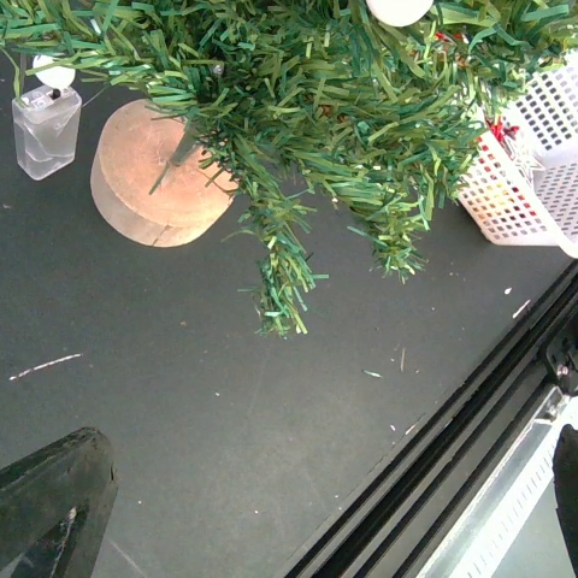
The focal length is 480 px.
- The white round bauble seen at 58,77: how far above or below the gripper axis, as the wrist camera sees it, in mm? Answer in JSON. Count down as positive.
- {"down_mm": -68}
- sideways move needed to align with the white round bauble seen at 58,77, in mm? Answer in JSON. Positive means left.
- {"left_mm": 120}
